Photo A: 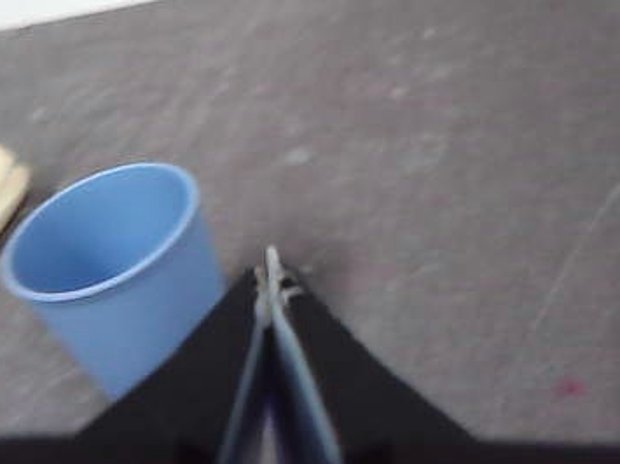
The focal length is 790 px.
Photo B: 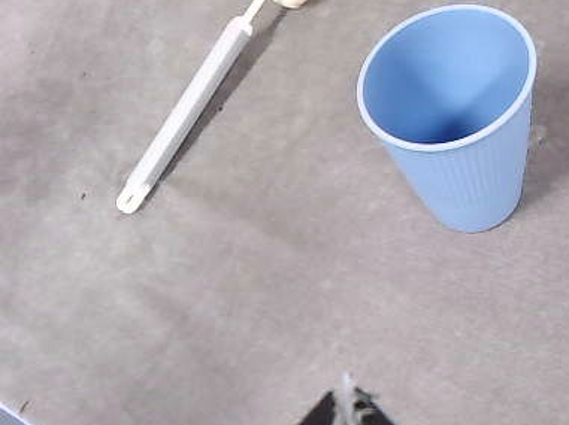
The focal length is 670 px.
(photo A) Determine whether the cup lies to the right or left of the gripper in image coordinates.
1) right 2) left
2
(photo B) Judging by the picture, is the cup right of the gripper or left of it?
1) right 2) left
1
